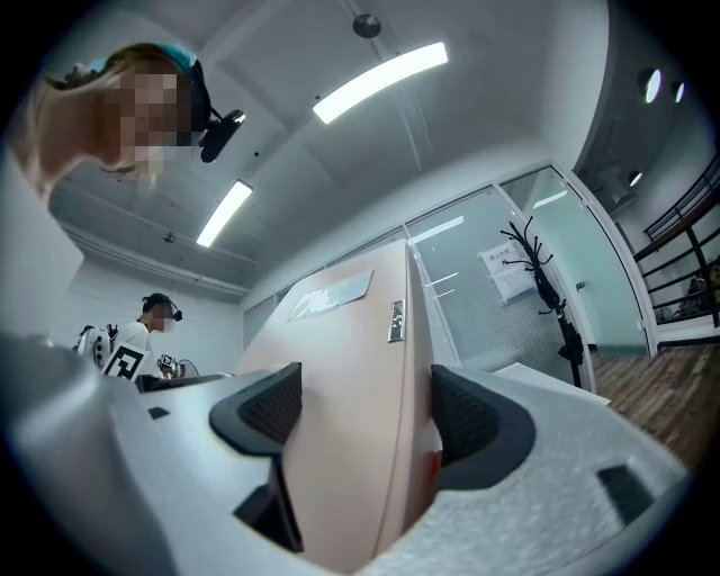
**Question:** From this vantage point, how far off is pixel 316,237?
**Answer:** around 90.3 in

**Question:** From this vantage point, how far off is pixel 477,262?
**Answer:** around 50.8 in

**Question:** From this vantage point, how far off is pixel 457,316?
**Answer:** around 50.4 in

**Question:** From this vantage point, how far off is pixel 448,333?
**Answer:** around 49.9 in

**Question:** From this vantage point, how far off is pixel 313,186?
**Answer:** around 90.8 in

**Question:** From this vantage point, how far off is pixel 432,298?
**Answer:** around 55.8 in

